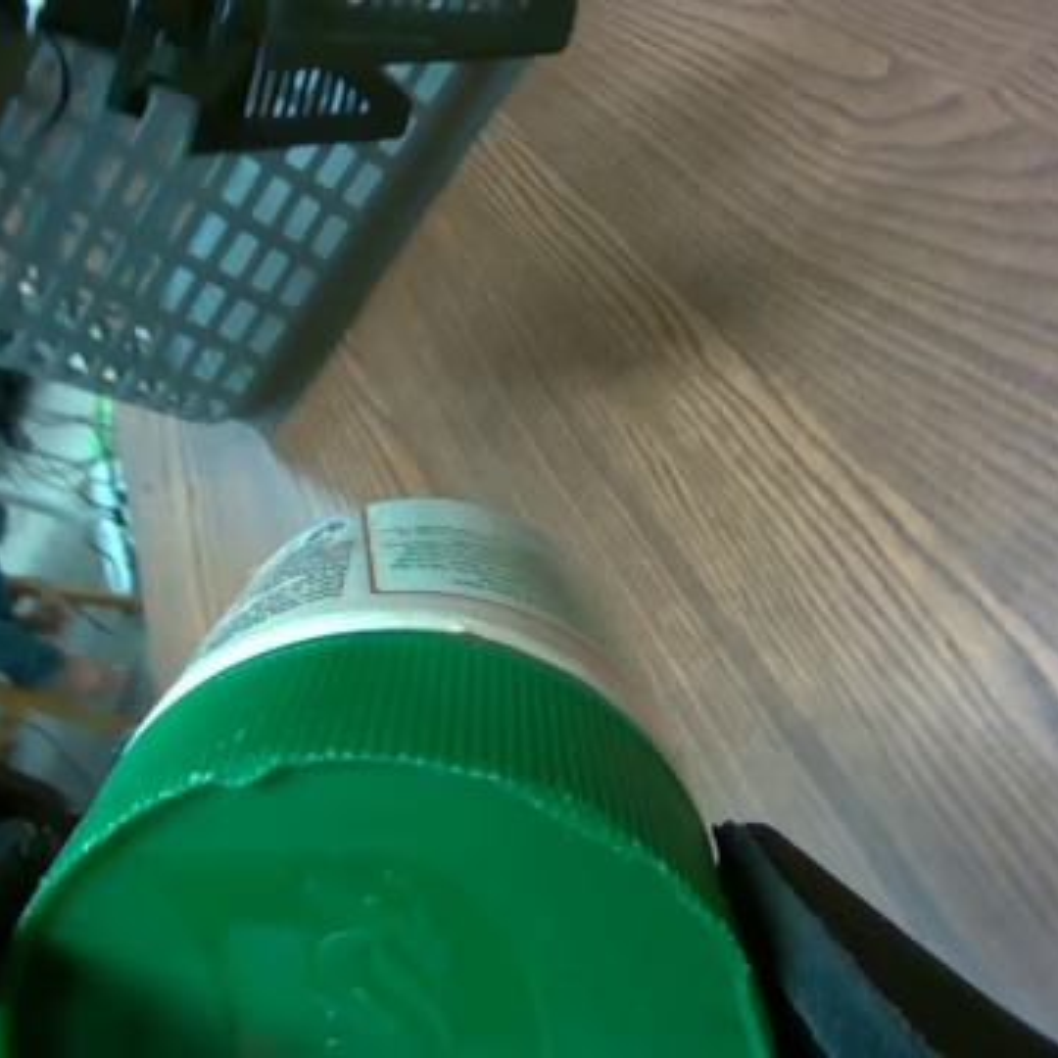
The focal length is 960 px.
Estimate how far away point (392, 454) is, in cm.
54.8
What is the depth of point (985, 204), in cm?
34.0
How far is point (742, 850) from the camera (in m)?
0.087
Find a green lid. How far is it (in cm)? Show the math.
Pixel: (380, 871)
Edge pixels: (69, 844), (706, 844)
Span in pixels = 706 - 69 = 637 px
Real span ≈ 5.4 cm
Depth = focal length · real span / span in pixels = 960 · 5.4 / 637 = 8.1 cm
